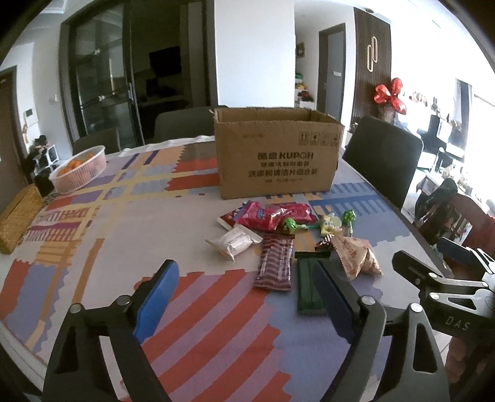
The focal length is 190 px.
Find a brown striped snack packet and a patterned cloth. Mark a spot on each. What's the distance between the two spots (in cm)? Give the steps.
Brown striped snack packet: pixel (274, 271), depth ≈ 22.9 cm
Patterned cloth: pixel (227, 339), depth ≈ 16.8 cm
Difference in the image plane ≈ 8.3 cm
Depth difference = 22.9 - 16.8 = 6.1 cm
Distance = √(difference in the image plane² + depth difference²) = √(8.3² + 6.1²) = 10.3 cm
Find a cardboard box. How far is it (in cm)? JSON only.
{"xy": [270, 151], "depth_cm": 30.6}
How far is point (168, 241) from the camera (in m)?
0.28
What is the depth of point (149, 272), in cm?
23.4
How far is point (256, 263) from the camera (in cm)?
25.0
